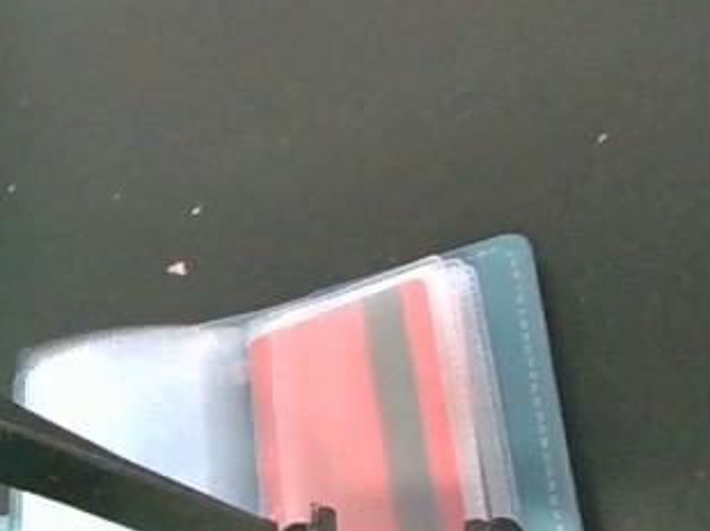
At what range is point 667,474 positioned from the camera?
18.4cm

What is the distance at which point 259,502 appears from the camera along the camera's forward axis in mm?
216

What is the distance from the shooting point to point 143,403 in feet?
0.766

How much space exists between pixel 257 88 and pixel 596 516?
0.152 meters

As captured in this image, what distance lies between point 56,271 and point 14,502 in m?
0.070

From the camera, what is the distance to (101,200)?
27.9cm

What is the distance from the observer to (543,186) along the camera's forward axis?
0.703ft

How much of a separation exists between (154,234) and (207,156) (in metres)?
0.028

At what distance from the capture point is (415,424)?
0.199m

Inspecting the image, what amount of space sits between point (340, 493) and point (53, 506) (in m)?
0.089

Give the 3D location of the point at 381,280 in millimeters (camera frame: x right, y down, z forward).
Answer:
(6, 4, 216)

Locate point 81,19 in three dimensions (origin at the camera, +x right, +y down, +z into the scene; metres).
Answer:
(-0.094, -0.085, 0.309)

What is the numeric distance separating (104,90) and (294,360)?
0.423 feet

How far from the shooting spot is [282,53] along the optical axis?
0.863 ft

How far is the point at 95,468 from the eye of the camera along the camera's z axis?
0.164m

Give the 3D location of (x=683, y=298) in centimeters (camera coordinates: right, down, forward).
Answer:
(7.1, 0.7, 19.2)

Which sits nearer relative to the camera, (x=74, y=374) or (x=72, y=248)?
(x=74, y=374)

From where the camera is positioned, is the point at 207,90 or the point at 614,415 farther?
the point at 207,90

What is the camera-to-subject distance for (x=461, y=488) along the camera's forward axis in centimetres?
19.1

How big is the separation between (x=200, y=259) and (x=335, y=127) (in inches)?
2.10

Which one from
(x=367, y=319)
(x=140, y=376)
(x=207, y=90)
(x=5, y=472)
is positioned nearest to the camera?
(x=5, y=472)

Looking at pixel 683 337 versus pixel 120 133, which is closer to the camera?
pixel 683 337

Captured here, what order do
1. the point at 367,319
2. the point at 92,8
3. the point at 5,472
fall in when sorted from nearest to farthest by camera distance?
the point at 5,472
the point at 367,319
the point at 92,8
